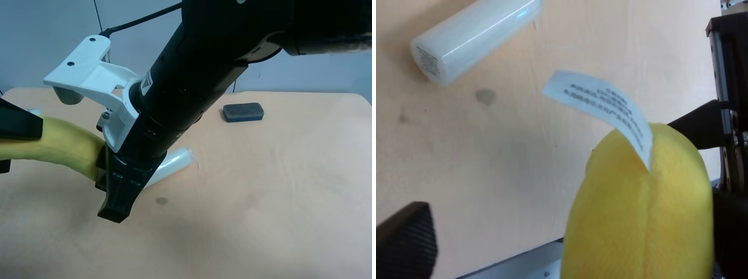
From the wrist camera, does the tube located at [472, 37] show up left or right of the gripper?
Left
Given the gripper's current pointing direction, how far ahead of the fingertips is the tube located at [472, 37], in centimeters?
Around 23.9 centimetres
